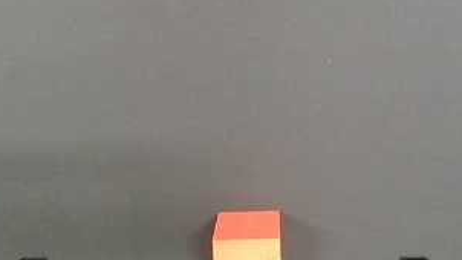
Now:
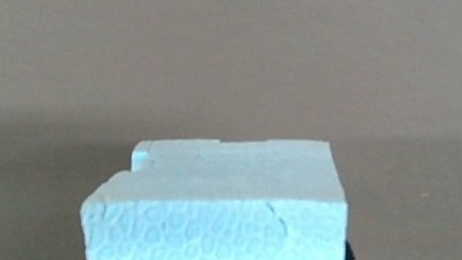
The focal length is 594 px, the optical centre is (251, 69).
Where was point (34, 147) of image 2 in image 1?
[110, 31]
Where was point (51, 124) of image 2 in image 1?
[119, 18]
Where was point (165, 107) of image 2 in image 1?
[181, 9]
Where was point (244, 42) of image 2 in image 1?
out of view
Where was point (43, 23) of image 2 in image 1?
out of view
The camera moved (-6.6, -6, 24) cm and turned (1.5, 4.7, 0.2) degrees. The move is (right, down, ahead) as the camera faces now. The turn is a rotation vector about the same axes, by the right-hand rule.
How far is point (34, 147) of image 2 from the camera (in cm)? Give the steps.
Same point in image 1: (110, 31)
Lens distortion: small
With the camera's turn undone = (110, 31) rotated by (-1.5, -4.7, -0.2) degrees = (58, 46)
Shift in y = 46 - 147 = -101 px
Pixels from centre = 46 - 69 = -23 px
Depth = (focal length * move down - pixels from centre * move ahead) / shift = (594 * (-6) - (-23) * 24) / (-101) = (-3564 - (-552)) / (-101) = -3012 / (-101) = 29.8 cm
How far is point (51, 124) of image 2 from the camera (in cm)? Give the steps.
Same point in image 1: (119, 18)
Lens distortion: small
With the camera's turn undone = (119, 18) rotated by (-1.5, -4.7, -0.2) degrees = (67, 33)
Shift in y = 33 - 124 = -91 px
Pixels from centre = 33 - 69 = -36 px
Depth = (focal length * move down - pixels from centre * move ahead) / shift = (594 * (-6) - (-36) * 24) / (-91) = (-3564 - (-864)) / (-91) = -2700 / (-91) = 29.7 cm
